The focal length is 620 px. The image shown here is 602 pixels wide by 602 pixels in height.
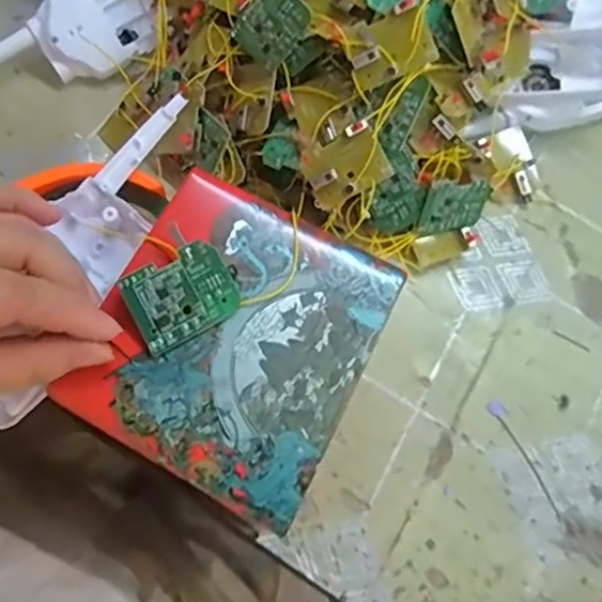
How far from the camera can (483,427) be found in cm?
35.1

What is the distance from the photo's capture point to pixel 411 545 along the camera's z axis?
0.328m

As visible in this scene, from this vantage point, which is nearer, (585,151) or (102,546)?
(102,546)

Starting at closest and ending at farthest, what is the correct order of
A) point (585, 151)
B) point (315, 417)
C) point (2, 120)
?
point (315, 417) < point (2, 120) < point (585, 151)

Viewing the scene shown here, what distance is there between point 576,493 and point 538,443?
29 mm

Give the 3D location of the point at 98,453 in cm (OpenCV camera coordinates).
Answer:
(-15.2, 11.3, 46.1)

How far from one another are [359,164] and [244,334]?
126mm

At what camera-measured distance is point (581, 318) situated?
37.7cm

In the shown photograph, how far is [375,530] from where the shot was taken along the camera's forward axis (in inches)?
12.93

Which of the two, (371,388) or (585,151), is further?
(585,151)

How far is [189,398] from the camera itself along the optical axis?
24.3 cm

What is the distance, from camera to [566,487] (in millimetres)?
348

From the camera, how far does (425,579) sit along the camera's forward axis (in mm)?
326

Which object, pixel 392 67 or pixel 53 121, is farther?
pixel 53 121

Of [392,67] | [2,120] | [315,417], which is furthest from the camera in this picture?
[2,120]

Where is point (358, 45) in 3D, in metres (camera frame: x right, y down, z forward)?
(0.030, -0.134, 0.315)

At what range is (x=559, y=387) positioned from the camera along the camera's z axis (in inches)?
14.26

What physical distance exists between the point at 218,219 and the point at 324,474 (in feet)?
0.484

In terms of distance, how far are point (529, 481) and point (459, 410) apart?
48mm

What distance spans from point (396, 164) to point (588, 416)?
0.560 ft

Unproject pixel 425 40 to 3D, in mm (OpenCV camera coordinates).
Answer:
(63, -134, 312)

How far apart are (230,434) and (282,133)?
0.179 metres

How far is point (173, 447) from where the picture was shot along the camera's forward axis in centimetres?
23.8
